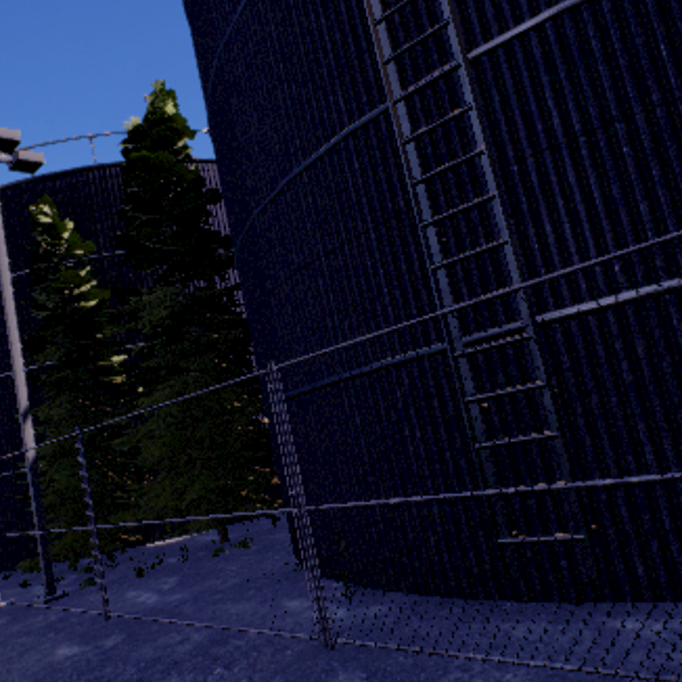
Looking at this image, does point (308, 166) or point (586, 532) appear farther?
point (308, 166)

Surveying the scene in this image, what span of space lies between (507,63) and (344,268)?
10.6ft

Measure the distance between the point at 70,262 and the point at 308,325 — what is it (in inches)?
546

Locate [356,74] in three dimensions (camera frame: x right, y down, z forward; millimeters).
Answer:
(178, -3489, 8736)

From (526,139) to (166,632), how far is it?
25.8 ft

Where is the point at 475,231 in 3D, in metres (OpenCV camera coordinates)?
(1.50, -1.25, 7.69)

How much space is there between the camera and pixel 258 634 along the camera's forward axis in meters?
8.24

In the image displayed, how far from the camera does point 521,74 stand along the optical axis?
290 inches

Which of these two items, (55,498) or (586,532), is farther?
(55,498)

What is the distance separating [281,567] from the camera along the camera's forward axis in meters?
12.2

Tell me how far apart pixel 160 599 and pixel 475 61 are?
9.79 meters

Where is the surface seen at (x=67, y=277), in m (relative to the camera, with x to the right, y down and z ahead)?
(-7.70, -1.80, 18.30)

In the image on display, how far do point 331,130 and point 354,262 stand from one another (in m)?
1.85

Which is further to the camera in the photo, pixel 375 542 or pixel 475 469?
pixel 375 542

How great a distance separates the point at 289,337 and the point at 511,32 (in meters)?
5.38

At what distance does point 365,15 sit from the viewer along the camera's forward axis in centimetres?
859

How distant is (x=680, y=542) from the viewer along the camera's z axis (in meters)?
6.62

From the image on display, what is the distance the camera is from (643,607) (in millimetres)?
6673

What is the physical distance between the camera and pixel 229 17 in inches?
440

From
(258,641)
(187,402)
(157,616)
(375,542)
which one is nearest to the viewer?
(258,641)

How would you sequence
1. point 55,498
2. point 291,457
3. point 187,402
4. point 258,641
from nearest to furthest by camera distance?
point 291,457 → point 258,641 → point 187,402 → point 55,498

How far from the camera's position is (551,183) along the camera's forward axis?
722cm

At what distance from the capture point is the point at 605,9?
6.95 m
